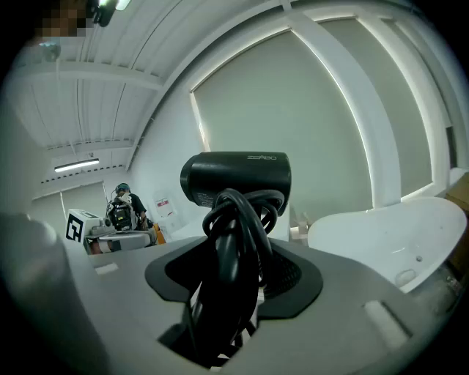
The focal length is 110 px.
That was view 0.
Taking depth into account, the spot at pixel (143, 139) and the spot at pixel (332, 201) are 3475 mm apart.
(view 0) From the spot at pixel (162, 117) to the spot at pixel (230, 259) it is 2227 mm.
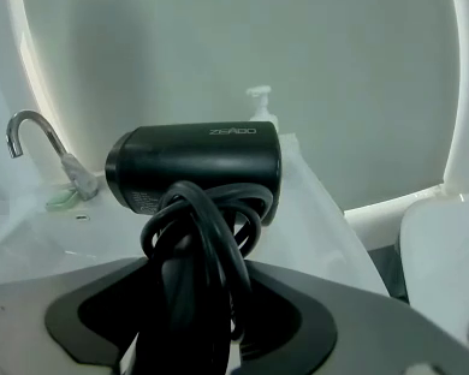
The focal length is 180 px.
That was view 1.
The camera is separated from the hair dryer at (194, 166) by 110 mm.
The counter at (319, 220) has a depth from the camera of 246 mm.
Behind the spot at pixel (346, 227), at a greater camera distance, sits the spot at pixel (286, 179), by 102 mm.
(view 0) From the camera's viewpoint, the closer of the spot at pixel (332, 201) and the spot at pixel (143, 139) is the spot at pixel (332, 201).
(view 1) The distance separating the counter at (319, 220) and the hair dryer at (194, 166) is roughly 204 mm.
